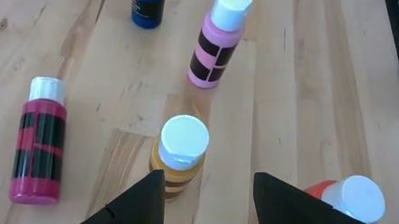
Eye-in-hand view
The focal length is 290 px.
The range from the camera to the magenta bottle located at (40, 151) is 21 centimeters.
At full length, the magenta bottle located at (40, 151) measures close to 10 centimeters.
